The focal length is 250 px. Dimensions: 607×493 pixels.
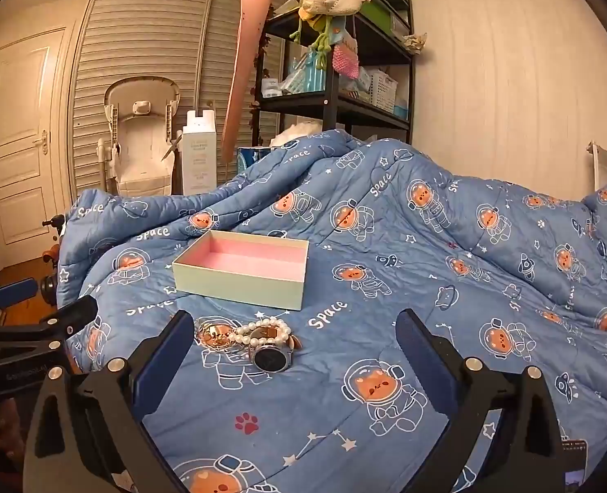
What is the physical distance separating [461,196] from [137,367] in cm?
68.0

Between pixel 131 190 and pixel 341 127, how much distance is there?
1333 millimetres

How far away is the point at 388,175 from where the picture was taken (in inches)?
22.29

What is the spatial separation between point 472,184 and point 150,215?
2.583ft

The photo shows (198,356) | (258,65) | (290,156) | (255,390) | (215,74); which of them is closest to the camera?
(255,390)

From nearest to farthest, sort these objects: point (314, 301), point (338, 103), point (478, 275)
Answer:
point (314, 301)
point (478, 275)
point (338, 103)

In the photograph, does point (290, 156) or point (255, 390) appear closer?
point (255, 390)

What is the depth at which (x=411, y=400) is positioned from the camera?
0.703 ft

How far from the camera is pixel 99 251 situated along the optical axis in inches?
15.03

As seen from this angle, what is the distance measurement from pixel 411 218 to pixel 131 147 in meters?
1.500

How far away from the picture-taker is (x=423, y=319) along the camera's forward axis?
34.2 cm

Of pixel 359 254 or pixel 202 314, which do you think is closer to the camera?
pixel 202 314

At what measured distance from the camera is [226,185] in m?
0.647

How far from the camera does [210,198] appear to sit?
22.79 inches

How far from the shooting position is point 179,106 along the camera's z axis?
131.4cm

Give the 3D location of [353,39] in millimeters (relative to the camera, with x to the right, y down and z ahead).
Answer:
(208, -807, 727)

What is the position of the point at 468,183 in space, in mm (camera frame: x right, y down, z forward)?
(446, -164, 556)

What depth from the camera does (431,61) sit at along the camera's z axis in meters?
1.057

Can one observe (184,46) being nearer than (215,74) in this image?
Yes

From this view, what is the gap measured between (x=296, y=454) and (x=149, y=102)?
163.3 centimetres

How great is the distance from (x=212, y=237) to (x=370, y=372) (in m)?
0.376

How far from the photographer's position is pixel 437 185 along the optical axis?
21.83 inches

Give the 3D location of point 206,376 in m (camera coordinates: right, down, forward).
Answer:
(-0.097, 0.134, 0.219)
